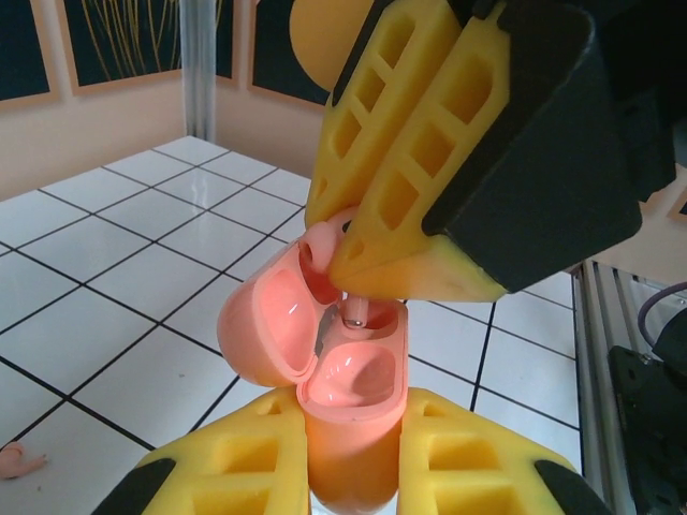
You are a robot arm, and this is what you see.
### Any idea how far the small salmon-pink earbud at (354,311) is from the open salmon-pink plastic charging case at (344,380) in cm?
Roughly 1.9 cm

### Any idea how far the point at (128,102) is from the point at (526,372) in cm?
Roughly 68.5 cm

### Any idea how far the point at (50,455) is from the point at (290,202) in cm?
Roughly 44.1 cm

